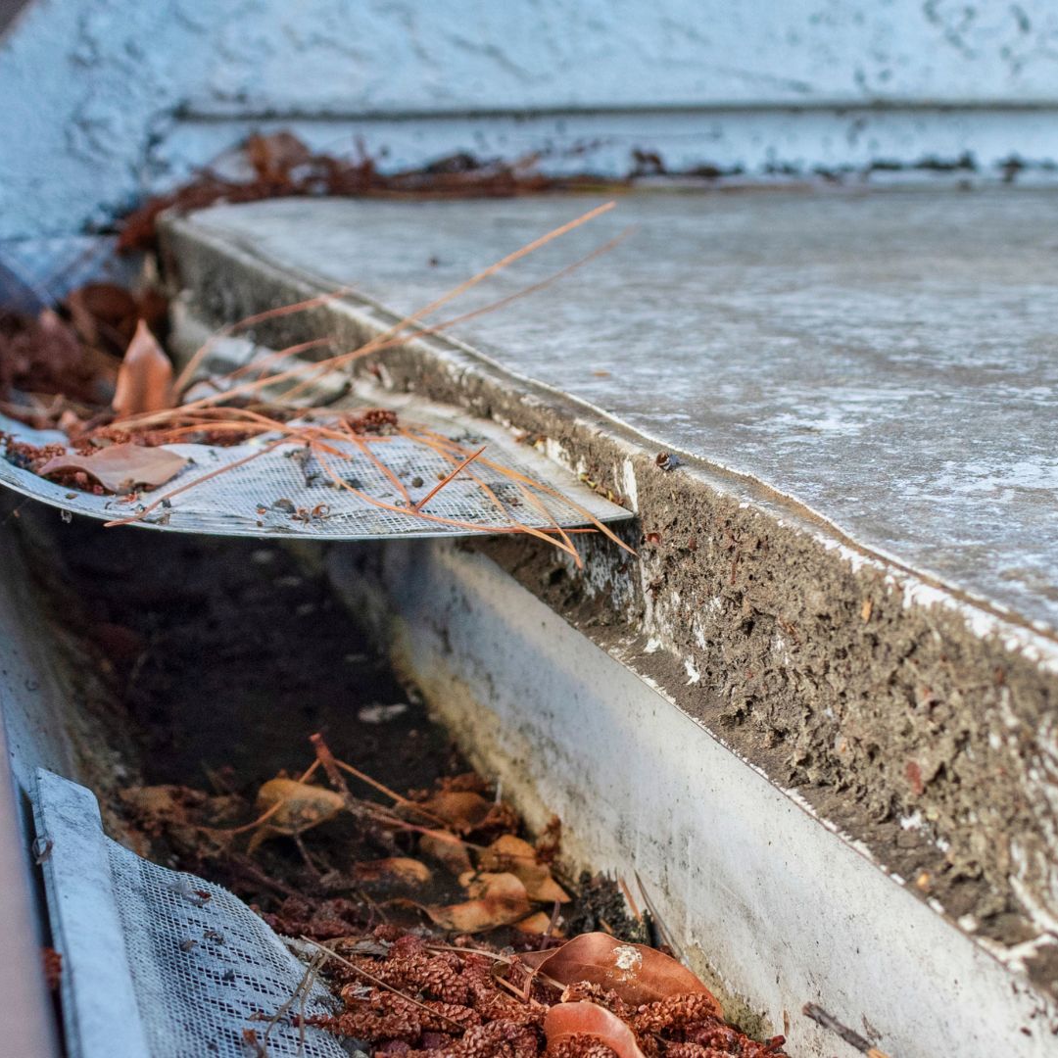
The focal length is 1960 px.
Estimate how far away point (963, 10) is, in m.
0.78
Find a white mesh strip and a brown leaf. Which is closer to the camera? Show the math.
White mesh strip: pixel (290, 477), depth ≈ 35.9 cm
Brown leaf: pixel (619, 970), depth ≈ 31.1 cm
Compare the depths: 31.1 < 35.9
Closer to the camera: brown leaf
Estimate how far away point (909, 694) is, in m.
0.27
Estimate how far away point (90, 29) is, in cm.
69.5
